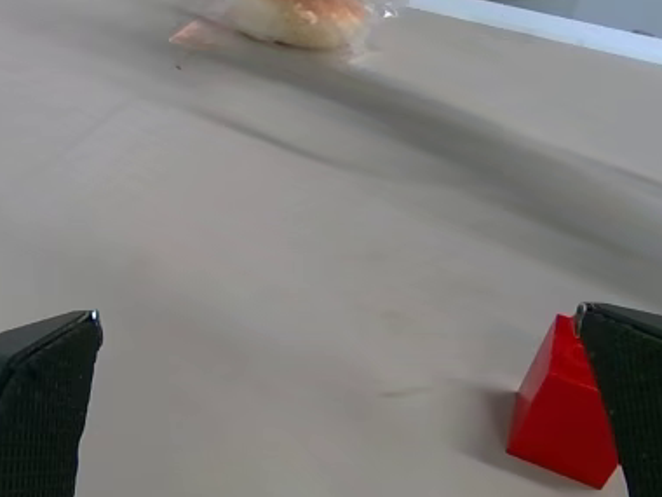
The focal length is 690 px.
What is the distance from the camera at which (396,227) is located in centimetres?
31.3

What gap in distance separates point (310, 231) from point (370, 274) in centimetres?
3.7

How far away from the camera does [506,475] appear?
0.670ft

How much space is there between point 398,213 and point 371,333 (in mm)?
91

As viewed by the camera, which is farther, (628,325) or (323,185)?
(323,185)

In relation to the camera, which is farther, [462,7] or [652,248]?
[462,7]

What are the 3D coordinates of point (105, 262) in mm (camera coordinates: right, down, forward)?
(-86, 5, 259)

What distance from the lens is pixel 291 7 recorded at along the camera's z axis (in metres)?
0.479

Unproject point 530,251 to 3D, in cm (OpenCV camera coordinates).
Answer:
(8.8, 0.2, 31.4)

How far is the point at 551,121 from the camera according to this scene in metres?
0.456

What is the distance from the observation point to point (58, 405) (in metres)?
0.080

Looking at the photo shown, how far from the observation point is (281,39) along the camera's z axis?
1.601 feet

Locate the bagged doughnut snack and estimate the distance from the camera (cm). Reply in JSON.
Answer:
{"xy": [309, 2], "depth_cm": 47.9}

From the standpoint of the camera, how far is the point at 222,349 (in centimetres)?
22.8

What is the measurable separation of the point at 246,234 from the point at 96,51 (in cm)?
22.1

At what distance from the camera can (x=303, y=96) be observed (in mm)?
425

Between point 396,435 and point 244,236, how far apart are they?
4.52 inches
